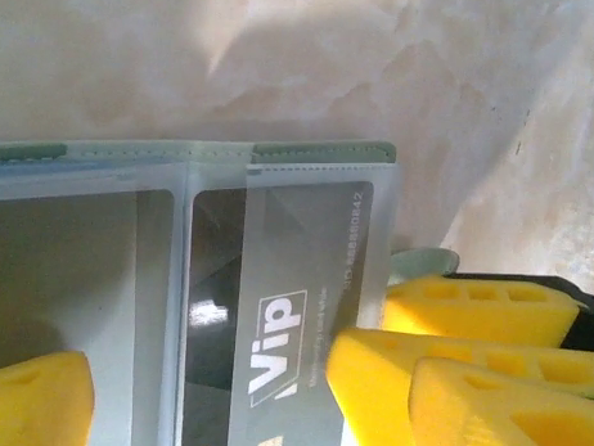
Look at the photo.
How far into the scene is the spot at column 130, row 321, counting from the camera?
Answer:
I'd estimate 10.4 cm.
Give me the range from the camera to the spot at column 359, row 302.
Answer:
Roughly 14.8 cm from the viewpoint.
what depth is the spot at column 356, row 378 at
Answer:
It's roughly 12.9 cm from the lens.
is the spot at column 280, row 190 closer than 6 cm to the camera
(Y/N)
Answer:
N
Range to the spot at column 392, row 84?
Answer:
That's 16.1 cm.
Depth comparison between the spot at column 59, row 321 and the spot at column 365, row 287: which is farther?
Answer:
The spot at column 365, row 287, it's more distant.
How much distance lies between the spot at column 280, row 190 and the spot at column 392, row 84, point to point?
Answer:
Just about 6.5 cm.
